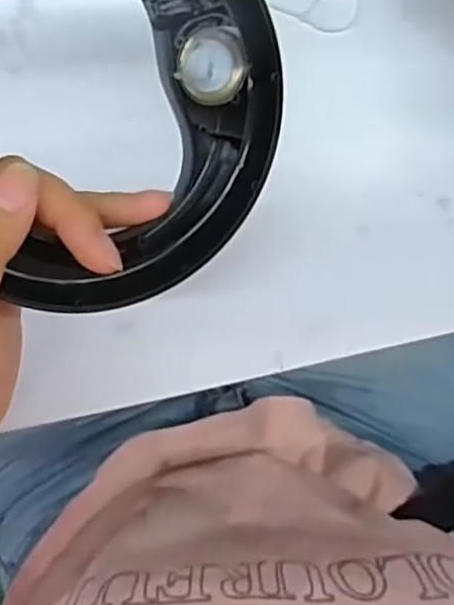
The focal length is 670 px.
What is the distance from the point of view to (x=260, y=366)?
13.69 inches

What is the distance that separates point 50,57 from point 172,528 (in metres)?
0.24

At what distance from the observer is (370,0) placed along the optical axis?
1.069 feet

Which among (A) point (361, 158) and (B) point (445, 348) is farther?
(B) point (445, 348)

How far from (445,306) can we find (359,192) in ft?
0.23

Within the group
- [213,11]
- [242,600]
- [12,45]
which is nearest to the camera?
[213,11]

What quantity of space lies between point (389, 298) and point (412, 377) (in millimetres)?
178

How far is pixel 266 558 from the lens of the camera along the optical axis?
28.6 cm

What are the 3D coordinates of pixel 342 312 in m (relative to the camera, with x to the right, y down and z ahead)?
(0.057, 0.002, 0.344)

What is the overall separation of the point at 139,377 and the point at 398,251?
14.3 centimetres

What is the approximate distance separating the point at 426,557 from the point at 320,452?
0.500ft

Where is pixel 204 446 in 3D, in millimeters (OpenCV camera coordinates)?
(-15, 82, 417)

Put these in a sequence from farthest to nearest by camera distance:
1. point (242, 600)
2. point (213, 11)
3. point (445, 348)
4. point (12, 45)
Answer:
point (445, 348)
point (12, 45)
point (242, 600)
point (213, 11)

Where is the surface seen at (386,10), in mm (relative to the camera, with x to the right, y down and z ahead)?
(81, -150, 329)

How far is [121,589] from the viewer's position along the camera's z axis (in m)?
0.27

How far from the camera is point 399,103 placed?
33.7cm

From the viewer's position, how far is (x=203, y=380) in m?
0.34

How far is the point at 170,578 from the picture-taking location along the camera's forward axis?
270mm

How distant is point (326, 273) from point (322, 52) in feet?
0.37

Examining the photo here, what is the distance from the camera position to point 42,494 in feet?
1.59

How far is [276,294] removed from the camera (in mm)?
345

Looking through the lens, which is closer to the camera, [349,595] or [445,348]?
[349,595]
